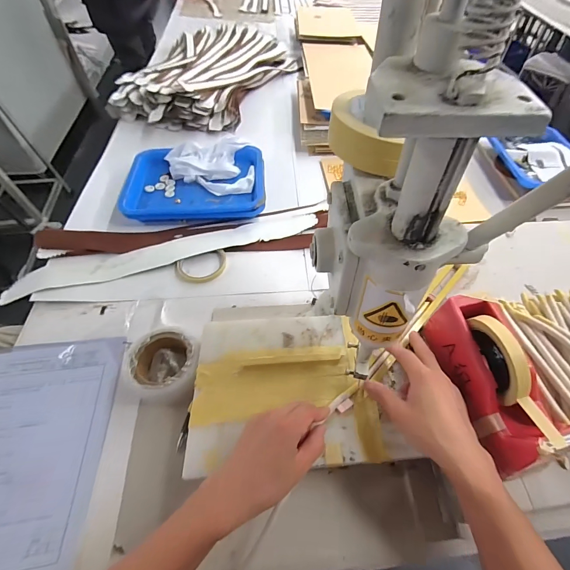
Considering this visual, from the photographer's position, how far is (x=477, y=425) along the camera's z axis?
0.37 metres

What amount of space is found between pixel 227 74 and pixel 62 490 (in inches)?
39.64

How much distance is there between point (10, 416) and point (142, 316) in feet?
0.65

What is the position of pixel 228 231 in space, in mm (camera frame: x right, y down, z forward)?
(-107, -109, 669)

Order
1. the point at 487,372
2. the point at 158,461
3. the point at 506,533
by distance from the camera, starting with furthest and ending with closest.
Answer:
the point at 158,461 → the point at 487,372 → the point at 506,533

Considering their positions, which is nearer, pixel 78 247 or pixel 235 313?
pixel 235 313

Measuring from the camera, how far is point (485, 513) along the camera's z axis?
0.30 meters

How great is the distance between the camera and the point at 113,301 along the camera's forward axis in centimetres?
59.5

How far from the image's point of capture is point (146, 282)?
612mm

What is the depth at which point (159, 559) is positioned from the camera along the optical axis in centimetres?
32.2

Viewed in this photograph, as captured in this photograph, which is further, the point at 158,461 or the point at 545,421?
the point at 158,461

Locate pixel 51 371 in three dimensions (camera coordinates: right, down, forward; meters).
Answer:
(-0.331, 0.122, 0.522)

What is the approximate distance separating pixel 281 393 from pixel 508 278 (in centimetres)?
41.3

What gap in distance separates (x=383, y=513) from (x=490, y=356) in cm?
23.5

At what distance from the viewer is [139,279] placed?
2.022 feet

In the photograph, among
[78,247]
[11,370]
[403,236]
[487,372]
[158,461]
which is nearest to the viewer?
[403,236]

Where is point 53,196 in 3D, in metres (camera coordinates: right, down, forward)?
(-1.014, -0.401, 1.579)

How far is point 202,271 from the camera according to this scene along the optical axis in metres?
0.63

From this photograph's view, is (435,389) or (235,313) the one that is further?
(235,313)

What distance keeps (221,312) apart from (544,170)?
31.26 inches

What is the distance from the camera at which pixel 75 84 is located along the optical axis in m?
1.88

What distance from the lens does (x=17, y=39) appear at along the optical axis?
4.908ft

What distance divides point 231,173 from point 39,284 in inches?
15.82
